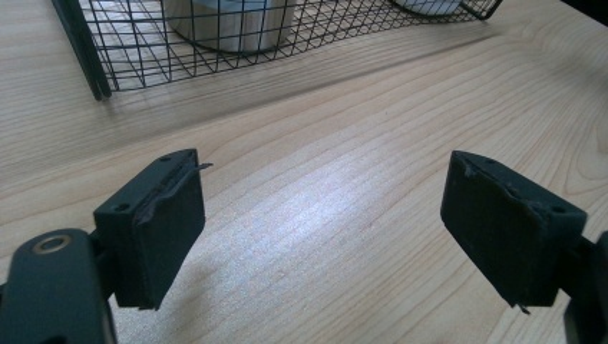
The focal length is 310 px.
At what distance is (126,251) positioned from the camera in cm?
6.6

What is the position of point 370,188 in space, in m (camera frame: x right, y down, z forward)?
(0.035, 0.008, 0.163)

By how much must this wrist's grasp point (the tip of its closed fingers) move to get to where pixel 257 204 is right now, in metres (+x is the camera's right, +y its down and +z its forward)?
(-0.031, 0.013, 0.032)

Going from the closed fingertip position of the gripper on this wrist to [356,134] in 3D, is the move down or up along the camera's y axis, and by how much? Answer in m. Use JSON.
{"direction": "up", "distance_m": 0.025}

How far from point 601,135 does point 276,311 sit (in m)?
0.287

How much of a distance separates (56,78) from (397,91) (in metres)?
0.204

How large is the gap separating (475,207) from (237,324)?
0.090 metres

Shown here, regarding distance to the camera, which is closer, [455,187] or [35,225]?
[455,187]

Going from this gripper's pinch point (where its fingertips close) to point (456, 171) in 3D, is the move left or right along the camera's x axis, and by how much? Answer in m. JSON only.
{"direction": "right", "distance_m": 0.036}

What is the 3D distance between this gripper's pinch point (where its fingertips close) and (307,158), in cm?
5.5

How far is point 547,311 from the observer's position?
0.142 meters

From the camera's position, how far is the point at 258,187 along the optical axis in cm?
14.9

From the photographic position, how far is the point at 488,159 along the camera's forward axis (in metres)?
0.090

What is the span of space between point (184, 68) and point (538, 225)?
0.186m

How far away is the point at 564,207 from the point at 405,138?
128 mm

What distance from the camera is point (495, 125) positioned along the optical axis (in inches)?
8.67

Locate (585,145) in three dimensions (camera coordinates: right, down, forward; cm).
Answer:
(20.9, -2.0, 23.0)

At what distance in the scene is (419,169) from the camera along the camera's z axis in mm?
178

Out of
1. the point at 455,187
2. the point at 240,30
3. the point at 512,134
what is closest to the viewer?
the point at 455,187

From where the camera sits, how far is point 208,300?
0.116 metres

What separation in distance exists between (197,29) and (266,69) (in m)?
0.047

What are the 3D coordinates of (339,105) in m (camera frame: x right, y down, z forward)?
(0.022, -0.042, 0.196)

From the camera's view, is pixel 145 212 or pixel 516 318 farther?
pixel 516 318

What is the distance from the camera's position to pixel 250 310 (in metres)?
0.117

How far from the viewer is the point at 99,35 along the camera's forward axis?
0.185 meters

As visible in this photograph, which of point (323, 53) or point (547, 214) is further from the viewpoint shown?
point (323, 53)

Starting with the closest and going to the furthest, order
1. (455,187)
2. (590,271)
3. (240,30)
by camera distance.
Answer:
(590,271) < (455,187) < (240,30)
